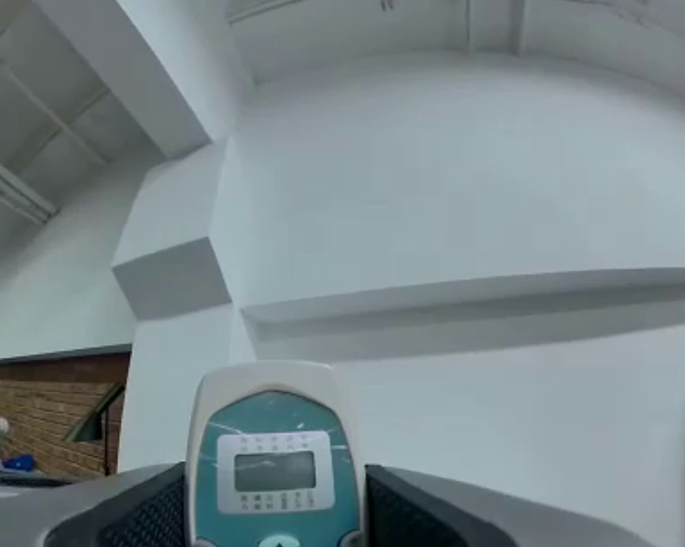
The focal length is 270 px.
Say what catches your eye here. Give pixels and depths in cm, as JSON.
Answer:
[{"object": "small screen", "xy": [275, 471], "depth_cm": 6.3}]

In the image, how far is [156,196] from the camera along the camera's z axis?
0.84 m

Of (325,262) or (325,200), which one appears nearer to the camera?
(325,262)

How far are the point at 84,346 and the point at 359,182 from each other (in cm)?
132.1

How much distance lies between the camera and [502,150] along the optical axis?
0.98 meters

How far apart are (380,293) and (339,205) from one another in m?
0.34

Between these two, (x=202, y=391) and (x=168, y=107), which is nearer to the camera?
(x=202, y=391)

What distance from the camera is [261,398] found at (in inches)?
3.01

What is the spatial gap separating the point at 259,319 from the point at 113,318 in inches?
26.83

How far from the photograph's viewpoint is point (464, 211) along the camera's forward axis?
0.84m

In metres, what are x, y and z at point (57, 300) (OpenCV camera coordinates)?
(-1.568, 0.060, 0.995)

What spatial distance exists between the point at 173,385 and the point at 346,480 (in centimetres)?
77.0

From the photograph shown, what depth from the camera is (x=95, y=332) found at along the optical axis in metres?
0.84

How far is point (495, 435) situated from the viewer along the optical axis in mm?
637

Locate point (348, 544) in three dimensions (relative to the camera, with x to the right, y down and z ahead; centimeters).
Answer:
(0.7, 7.8, 5.5)

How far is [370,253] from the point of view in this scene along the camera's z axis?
79.6 cm

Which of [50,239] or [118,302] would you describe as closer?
[118,302]

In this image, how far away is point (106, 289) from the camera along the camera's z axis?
0.95 meters
